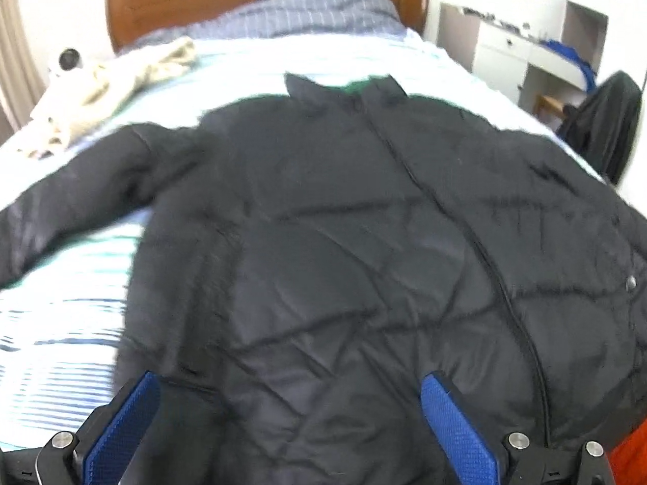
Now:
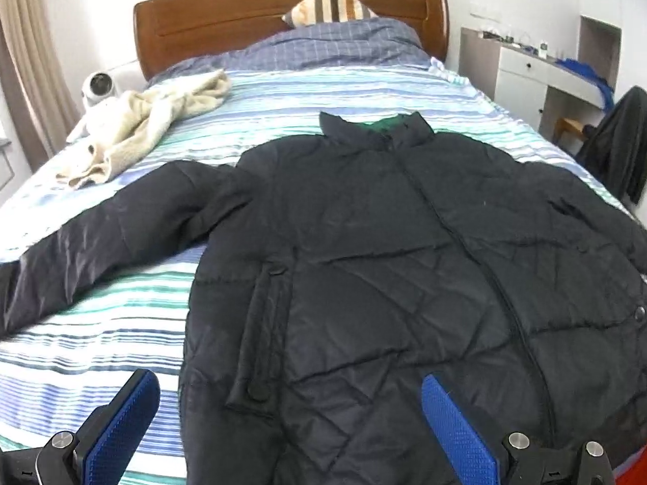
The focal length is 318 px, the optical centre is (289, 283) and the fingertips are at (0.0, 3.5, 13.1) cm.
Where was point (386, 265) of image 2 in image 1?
[349, 220]
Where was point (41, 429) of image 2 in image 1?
out of view
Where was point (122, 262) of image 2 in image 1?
[67, 228]
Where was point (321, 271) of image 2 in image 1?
[275, 227]
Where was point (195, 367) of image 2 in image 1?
[128, 336]
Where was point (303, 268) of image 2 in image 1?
[255, 224]
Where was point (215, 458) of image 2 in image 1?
[146, 441]
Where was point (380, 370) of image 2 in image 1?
[341, 336]
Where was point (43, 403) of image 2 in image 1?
out of view
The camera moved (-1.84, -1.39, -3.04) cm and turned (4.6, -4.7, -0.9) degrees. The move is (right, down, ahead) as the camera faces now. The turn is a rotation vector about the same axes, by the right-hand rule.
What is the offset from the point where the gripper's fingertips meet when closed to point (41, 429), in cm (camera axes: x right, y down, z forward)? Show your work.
Match in image 1: out of view, so can't triangulate
Estimated depth ≈ 19.9 cm
Right of the camera ≈ -22.6 cm
Down from the camera ≈ 13.3 cm
Offset = (right, down, depth) - fingertips = (-22.6, 13.3, 19.9) - (0.0, 3.5, 13.1) = (-22.6, 9.8, 6.8) cm
Between the fingers? no
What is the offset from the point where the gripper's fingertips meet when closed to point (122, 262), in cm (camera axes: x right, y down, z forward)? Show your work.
Match in image 1: (67, 228)
Lens distortion: too large to triangulate
Estimated depth ≈ 31.5 cm
Right of the camera ≈ -18.4 cm
Down from the camera ≈ -2.3 cm
Offset = (right, down, depth) - fingertips = (-18.4, -2.3, 31.5) - (0.0, 3.5, 13.1) = (-18.4, -5.8, 18.4) cm
Between the fingers? no
